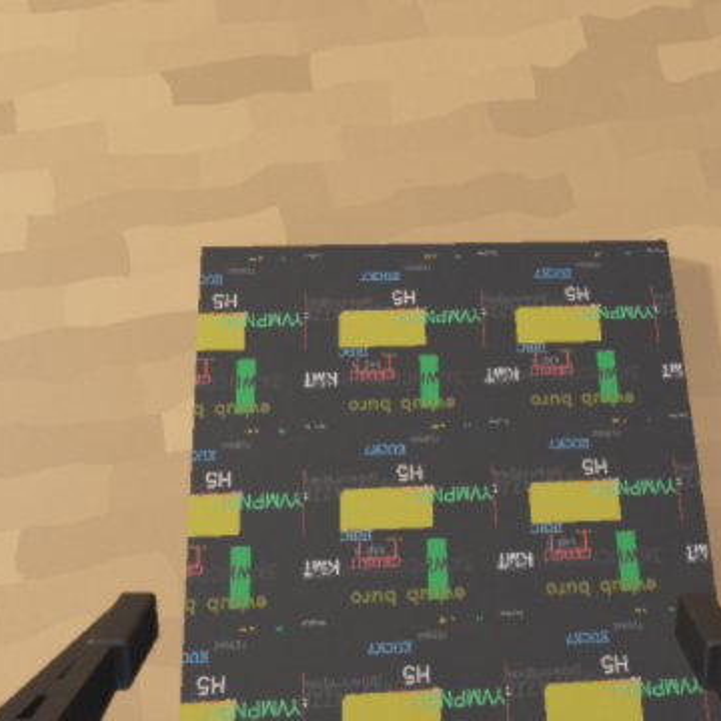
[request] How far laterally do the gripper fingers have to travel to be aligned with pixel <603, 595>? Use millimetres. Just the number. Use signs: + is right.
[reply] 57
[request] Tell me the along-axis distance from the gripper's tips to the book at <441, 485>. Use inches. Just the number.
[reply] 4.5
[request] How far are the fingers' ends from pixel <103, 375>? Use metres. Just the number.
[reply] 0.177
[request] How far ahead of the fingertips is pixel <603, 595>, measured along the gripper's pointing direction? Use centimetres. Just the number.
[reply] 9.8
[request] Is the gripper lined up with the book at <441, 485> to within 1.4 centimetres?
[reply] No
